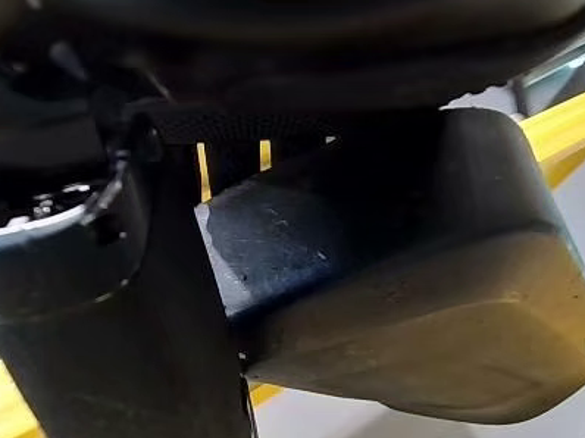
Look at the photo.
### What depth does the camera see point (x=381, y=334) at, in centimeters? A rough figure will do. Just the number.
8

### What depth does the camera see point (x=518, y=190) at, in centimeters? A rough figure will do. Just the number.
8

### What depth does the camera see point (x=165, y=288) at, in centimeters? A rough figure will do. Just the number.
6

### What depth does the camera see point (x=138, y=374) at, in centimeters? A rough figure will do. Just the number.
6

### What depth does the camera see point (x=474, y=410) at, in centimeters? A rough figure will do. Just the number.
11

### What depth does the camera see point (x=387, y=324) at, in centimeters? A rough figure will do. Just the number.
8

